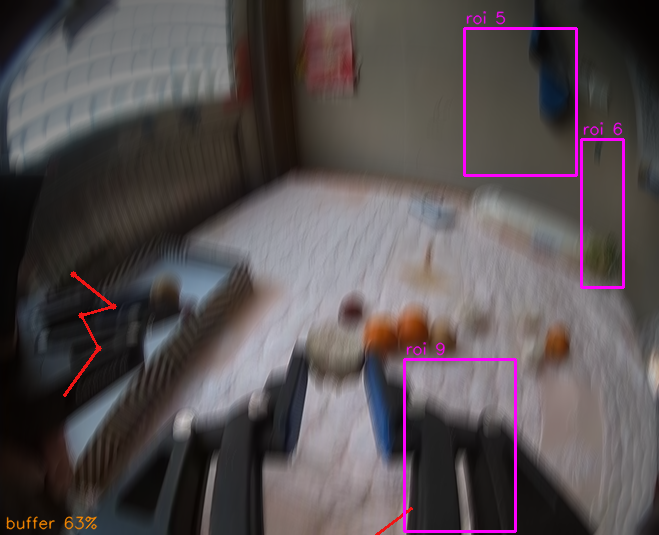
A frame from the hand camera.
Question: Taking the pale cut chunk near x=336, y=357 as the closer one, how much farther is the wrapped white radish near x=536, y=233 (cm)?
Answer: Approximately 20.7 centimetres.

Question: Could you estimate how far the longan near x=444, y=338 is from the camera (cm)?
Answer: Approximately 20.9 centimetres.

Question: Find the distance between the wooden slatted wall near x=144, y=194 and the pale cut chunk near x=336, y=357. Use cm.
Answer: Approximately 55.1 centimetres.

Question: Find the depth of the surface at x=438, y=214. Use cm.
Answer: Approximately 41.7 centimetres.

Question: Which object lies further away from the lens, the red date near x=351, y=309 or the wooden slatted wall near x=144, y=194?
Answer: The wooden slatted wall.

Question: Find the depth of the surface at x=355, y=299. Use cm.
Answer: Approximately 26.6 centimetres.

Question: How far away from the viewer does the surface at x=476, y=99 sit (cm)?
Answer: Approximately 47.3 centimetres.

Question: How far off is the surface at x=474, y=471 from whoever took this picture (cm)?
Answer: Approximately 5.1 centimetres.

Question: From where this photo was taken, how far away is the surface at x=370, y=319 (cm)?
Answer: Approximately 25.9 centimetres.

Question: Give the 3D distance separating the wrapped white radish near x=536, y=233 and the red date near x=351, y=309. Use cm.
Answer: Approximately 35.9 centimetres.

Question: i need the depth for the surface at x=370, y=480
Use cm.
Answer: Approximately 14.0 centimetres.

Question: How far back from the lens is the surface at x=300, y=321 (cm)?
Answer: Approximately 26.2 centimetres.

